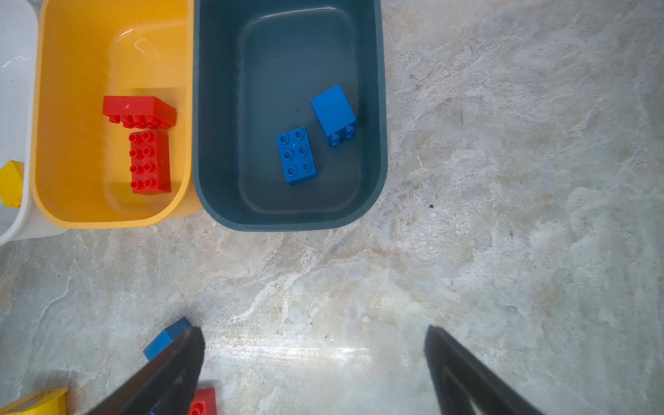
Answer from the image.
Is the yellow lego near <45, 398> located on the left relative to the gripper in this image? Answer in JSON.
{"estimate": true}
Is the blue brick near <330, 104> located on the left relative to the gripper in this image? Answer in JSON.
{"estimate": false}
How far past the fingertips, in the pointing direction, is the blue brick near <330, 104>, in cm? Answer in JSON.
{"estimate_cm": 17.9}
